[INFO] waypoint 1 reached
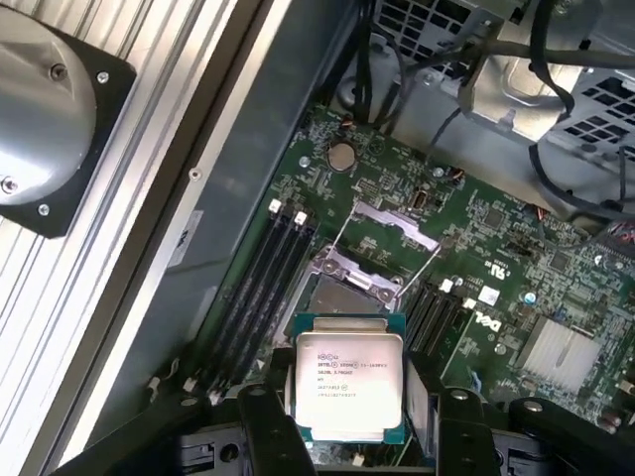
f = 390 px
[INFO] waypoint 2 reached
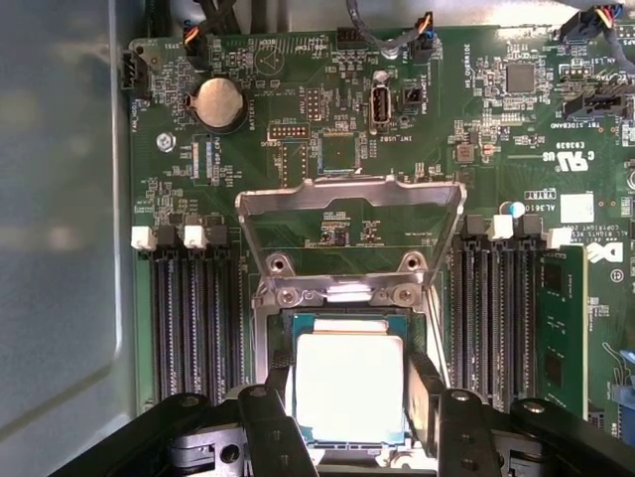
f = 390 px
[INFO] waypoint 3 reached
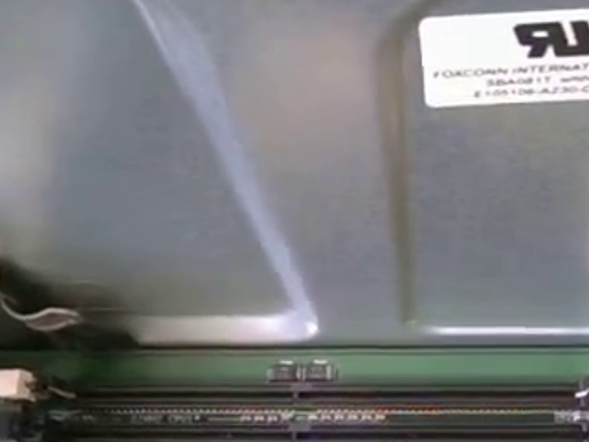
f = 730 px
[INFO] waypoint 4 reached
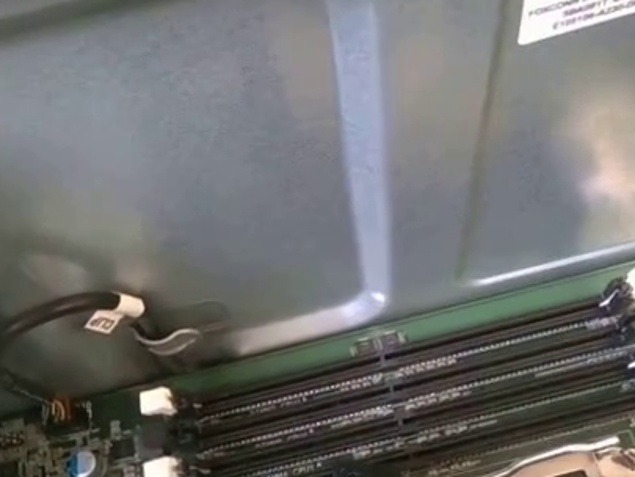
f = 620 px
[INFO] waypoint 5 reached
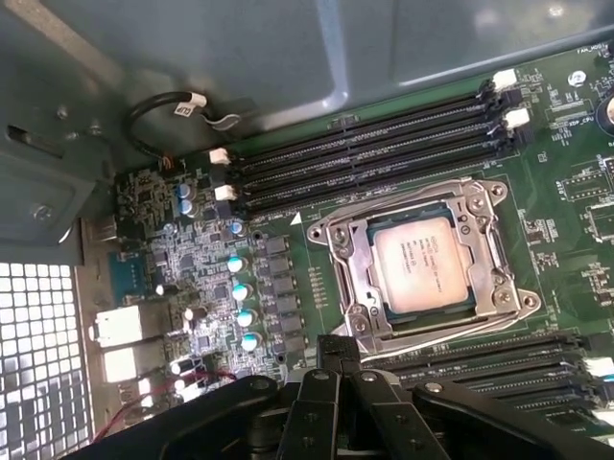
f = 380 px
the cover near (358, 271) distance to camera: 0.190 m
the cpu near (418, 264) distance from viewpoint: 0.183 m
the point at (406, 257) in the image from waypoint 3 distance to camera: 0.135 m
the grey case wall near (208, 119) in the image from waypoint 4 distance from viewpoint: 0.115 m
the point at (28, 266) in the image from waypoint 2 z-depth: 0.113 m
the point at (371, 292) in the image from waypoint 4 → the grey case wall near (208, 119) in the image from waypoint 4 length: 0.088 m
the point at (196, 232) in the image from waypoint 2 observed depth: 0.146 m
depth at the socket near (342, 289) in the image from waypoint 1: 0.292 m
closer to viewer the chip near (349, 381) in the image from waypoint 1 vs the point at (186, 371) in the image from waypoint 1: the chip near (349, 381) in the image from waypoint 1
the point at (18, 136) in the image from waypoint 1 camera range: 0.263 m
